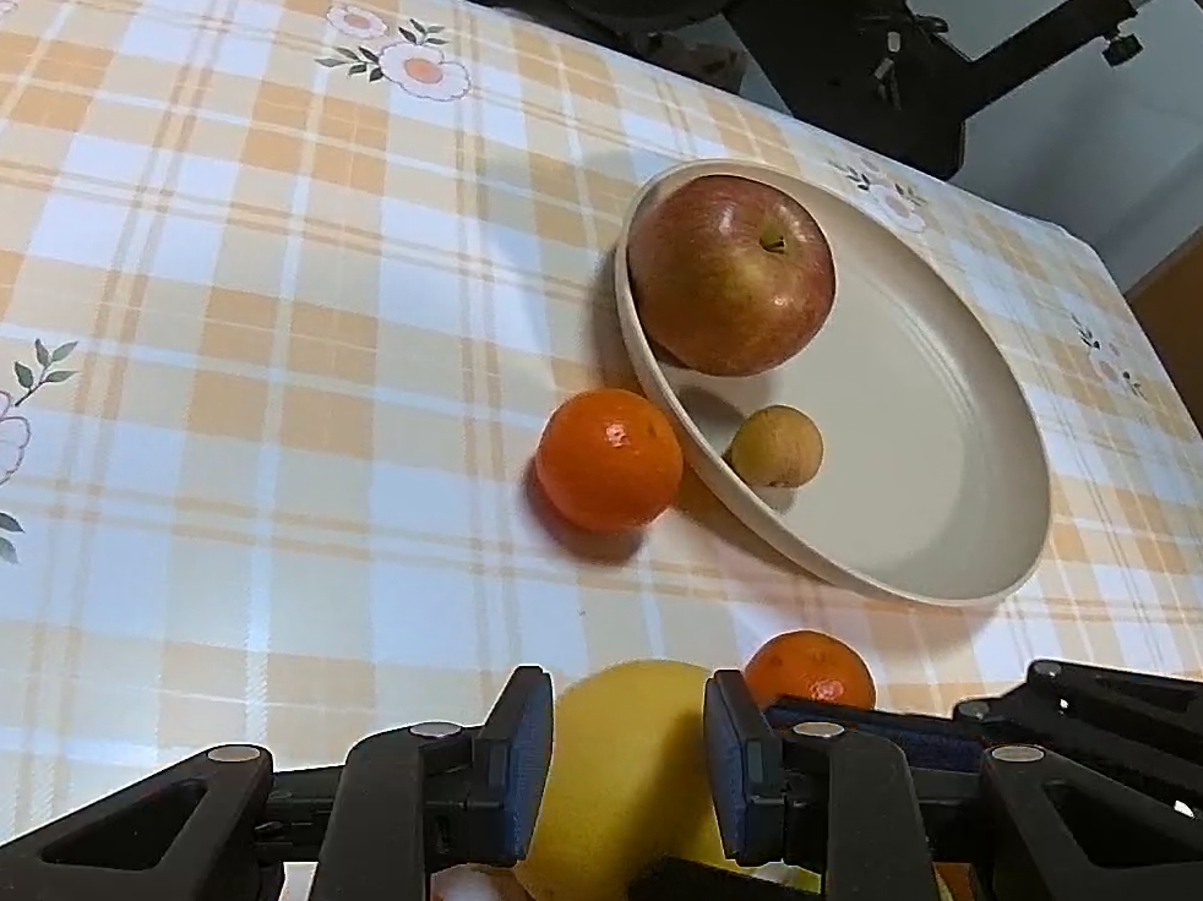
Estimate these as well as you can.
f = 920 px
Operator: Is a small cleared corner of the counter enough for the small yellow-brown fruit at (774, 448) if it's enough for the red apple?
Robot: yes
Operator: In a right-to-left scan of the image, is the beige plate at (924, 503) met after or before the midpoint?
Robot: before
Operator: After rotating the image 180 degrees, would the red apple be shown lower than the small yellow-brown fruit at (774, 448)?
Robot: yes
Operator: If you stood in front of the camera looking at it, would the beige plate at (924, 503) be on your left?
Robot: yes
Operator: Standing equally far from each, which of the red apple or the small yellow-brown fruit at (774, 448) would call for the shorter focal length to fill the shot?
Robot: the red apple
